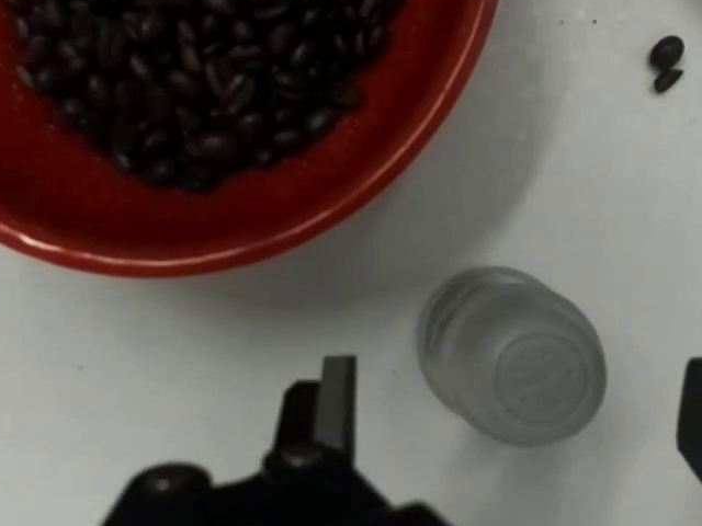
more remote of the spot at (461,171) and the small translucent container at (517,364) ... spot at (461,171)
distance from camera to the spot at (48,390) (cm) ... 24.6
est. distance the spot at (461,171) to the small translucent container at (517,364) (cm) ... 8.4
